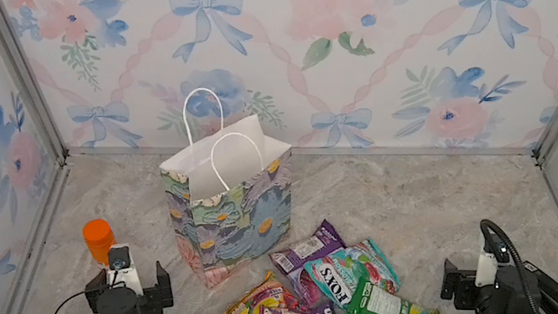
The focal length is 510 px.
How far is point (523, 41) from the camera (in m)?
1.04
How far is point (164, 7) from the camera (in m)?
0.99
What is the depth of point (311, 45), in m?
1.05
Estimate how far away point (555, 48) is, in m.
1.05
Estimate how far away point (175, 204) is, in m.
0.90
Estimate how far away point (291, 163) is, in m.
1.22
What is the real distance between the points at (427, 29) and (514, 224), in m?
0.46
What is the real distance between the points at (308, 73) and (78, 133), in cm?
57.7
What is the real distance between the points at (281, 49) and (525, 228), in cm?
65.0
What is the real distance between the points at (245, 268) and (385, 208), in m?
0.34
